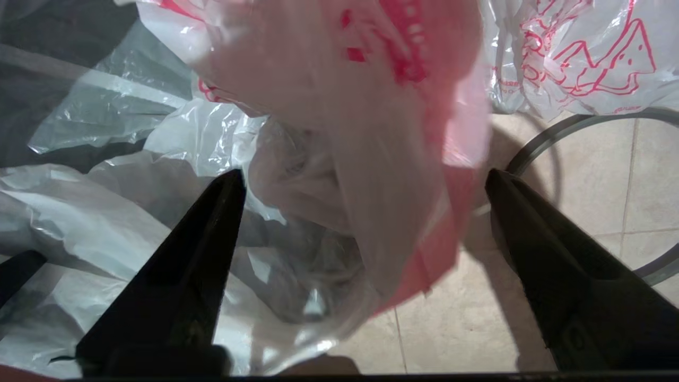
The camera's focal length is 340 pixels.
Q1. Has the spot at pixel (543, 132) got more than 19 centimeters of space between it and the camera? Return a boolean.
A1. True

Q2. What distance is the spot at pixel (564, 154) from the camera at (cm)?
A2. Approx. 39.3 centimeters.

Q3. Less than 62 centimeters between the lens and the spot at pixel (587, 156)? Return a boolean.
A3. True

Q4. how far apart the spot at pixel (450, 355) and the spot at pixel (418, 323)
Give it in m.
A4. Approx. 0.082 meters.

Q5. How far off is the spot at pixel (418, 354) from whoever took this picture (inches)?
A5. Approx. 21.7 inches.

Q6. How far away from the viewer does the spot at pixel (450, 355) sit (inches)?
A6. Approx. 21.4 inches.

